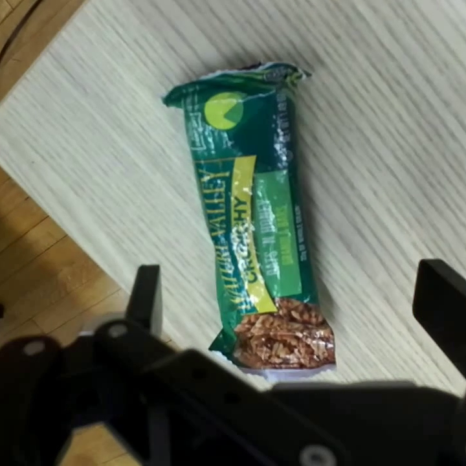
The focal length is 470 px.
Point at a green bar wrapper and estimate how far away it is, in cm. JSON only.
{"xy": [234, 102], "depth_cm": 17.4}
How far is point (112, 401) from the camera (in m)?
0.12
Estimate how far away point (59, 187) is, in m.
0.22
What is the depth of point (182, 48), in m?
0.19
